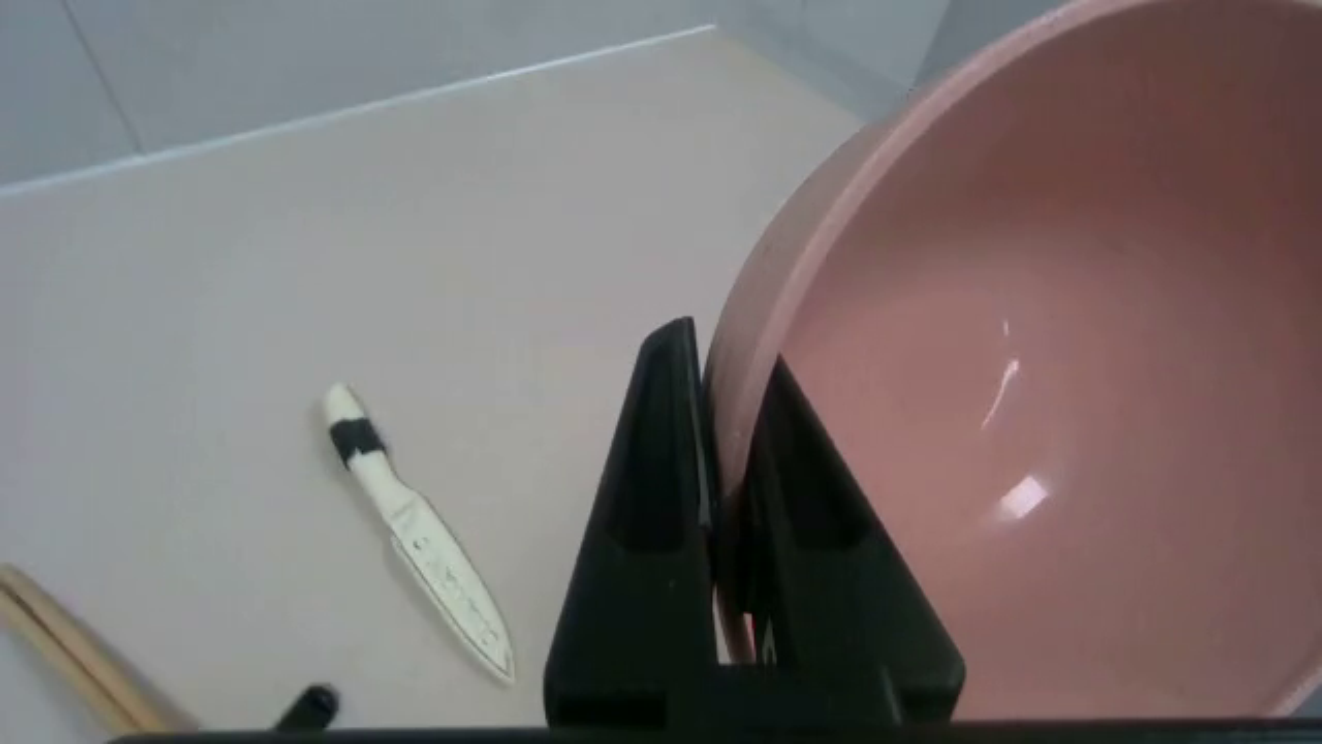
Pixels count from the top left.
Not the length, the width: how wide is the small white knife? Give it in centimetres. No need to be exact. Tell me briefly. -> About 3 cm.
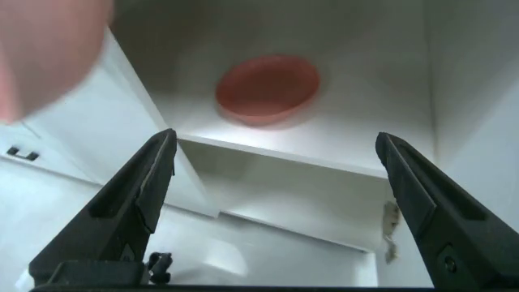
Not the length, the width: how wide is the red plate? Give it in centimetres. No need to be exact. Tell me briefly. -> About 17 cm.
